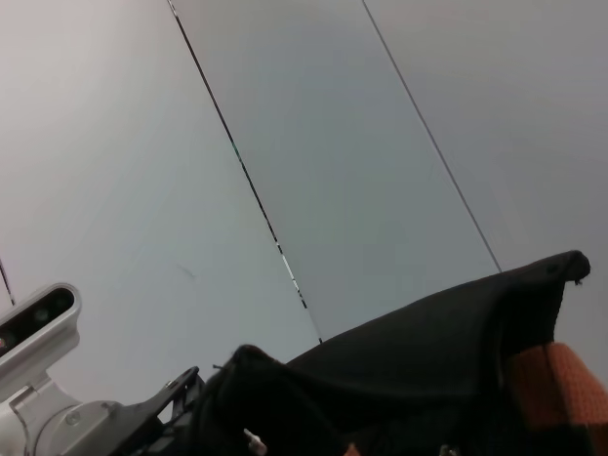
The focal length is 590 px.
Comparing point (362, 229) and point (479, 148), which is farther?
point (362, 229)

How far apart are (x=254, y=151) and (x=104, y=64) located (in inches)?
10.55

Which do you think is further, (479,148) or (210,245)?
(210,245)

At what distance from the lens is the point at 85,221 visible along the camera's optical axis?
2.807ft

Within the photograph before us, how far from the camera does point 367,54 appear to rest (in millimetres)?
742

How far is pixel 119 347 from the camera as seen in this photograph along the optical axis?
2.704 feet

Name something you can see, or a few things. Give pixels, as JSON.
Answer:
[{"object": "bag", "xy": [428, 336]}, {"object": "strap", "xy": [564, 386]}]

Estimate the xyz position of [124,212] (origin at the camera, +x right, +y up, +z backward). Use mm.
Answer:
(-267, 23, -885)

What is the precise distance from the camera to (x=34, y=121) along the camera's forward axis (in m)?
0.866

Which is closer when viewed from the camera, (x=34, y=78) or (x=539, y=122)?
(x=539, y=122)

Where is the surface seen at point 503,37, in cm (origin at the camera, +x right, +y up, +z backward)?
(20.0, 19.1, -59.8)

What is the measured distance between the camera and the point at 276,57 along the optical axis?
87.7 centimetres

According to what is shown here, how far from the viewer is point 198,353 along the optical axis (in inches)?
34.24

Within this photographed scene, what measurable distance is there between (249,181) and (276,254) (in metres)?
0.133

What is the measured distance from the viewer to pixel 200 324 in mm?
885

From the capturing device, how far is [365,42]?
29.15 inches

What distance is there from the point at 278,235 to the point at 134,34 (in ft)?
1.333

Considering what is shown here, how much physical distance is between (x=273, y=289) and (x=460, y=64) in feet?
1.545
